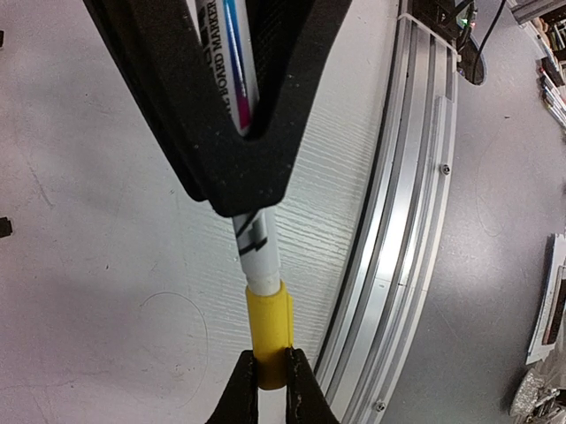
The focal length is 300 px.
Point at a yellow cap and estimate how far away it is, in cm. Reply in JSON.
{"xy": [270, 313], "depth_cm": 7.6}
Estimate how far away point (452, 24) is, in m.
0.297
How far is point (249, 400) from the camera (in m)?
0.064
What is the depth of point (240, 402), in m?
0.063
